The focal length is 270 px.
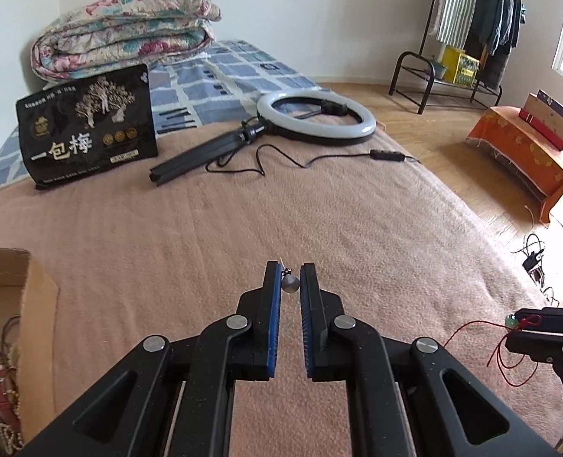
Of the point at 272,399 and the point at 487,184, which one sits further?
the point at 487,184

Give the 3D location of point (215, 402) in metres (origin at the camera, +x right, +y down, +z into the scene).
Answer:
(-0.016, 0.042, 0.053)

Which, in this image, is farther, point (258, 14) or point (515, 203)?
point (258, 14)

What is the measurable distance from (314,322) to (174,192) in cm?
31.1

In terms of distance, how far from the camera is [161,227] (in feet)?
0.988

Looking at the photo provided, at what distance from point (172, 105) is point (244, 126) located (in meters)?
0.274

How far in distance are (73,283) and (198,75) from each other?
72.2 cm

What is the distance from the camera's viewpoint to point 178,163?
353 millimetres

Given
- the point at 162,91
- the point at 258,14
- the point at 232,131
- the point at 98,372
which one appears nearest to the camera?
the point at 98,372

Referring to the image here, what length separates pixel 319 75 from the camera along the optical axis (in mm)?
1617

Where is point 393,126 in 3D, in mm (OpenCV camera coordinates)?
(625, -558, 1313)

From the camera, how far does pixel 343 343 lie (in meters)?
0.077

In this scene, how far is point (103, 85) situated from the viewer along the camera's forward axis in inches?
11.22

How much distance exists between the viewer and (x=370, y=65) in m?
1.686

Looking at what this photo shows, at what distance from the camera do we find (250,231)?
311 mm

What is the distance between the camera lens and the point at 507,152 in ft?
3.597

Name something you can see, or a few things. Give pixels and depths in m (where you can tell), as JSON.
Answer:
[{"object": "cardboard box", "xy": [38, 319]}, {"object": "black snack bag", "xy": [90, 126], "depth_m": 0.307}, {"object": "folded quilt", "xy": [123, 29], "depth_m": 0.613}, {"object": "small grey bead earring", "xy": [290, 283], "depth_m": 0.122}, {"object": "red cord", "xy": [496, 352]}, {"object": "pink blanket", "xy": [244, 224], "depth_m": 0.318}]

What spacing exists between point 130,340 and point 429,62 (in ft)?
6.264
